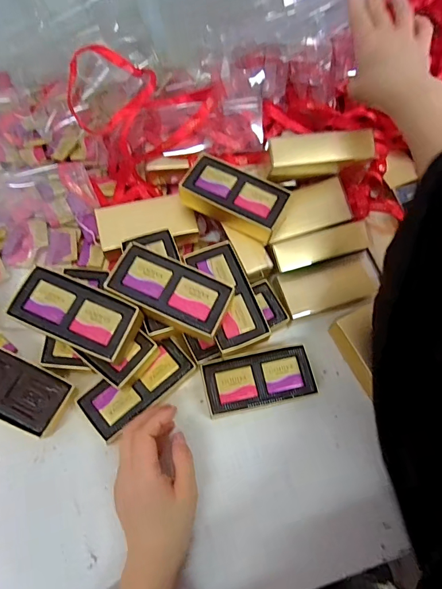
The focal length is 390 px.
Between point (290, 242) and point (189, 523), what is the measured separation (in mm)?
313

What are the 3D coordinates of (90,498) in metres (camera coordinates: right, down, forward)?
(-0.128, 0.200, 0.380)

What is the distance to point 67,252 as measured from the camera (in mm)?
469

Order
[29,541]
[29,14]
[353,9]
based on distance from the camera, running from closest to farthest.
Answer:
[29,541], [353,9], [29,14]

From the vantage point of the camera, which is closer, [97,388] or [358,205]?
[97,388]

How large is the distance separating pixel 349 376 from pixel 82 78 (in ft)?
1.613

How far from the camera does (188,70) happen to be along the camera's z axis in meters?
0.593

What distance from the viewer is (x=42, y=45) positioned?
0.510 m

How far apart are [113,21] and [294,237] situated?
0.392m

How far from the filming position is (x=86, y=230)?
1.577ft

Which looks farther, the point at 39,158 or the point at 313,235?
the point at 39,158

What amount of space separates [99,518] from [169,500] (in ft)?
0.315

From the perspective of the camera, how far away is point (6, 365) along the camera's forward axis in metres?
0.393

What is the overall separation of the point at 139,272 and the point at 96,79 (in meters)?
0.293

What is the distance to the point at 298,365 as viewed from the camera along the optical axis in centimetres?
40.8

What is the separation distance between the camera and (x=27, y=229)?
47.6 centimetres

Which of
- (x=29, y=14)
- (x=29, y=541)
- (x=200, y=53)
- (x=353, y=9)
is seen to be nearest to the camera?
(x=29, y=541)

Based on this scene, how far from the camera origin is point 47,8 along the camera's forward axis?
0.486m

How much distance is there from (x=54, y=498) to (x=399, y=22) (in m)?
0.599

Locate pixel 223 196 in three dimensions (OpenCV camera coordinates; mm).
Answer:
(3, -106, 417)

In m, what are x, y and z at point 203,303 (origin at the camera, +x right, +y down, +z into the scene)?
(-0.016, 0.009, 0.364)

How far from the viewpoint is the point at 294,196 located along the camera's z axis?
47.2 centimetres

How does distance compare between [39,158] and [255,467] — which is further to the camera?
[39,158]
